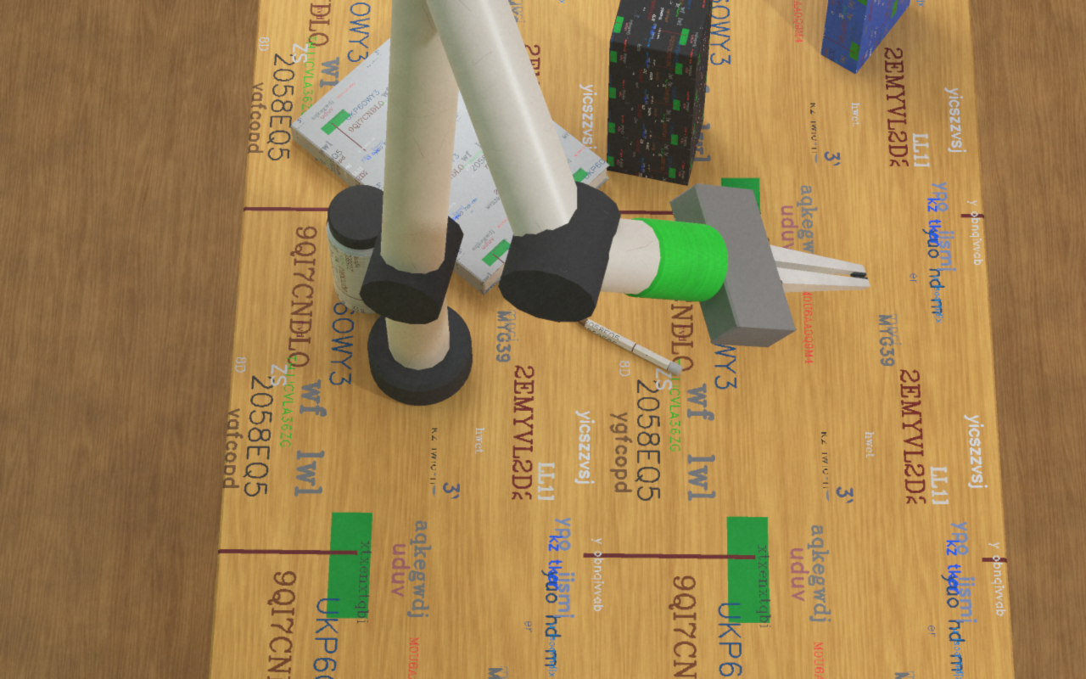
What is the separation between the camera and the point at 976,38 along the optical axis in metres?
3.49

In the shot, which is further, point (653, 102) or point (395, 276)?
point (653, 102)

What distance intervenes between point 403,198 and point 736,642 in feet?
1.55

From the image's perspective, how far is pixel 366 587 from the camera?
7.743 feet

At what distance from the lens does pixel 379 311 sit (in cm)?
231.4

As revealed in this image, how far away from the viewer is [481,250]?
2.48m

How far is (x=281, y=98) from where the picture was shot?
2584 mm

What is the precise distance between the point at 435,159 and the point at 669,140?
0.41 metres

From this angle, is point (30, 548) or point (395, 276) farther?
point (30, 548)

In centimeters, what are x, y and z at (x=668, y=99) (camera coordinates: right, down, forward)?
(10.6, -20.2, 242.2)

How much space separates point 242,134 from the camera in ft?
11.27

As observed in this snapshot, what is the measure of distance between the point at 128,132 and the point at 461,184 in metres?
1.02

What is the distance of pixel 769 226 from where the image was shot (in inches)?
99.15

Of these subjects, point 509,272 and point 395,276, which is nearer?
point 509,272

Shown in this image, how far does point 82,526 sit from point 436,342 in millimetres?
938

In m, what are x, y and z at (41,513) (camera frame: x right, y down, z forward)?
(-0.559, 0.194, 3.205)

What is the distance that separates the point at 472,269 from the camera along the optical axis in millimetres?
2474

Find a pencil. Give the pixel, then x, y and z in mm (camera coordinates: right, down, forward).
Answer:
(632, 346), at (76, 6, 2454)
